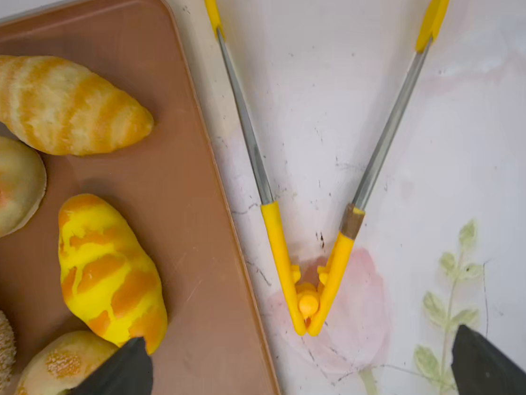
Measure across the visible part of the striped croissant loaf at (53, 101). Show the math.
Real size ≈ 6.6 cm
Edges: (29, 145), (76, 63)
Size in the image = √((76 - 29)² + (145 - 63)²) = 95 px
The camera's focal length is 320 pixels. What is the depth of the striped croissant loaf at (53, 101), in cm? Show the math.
Depth = focal length × real size / size in the image = 320 × 6.6 / 95 = 22.2 cm
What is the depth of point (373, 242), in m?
0.282
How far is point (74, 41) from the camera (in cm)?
27.0
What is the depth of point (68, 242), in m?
0.237
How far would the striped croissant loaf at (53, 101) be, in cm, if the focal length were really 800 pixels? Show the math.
Depth = focal length × real size / size in the image = 800 × 6.6 / 95 = 55.6 cm
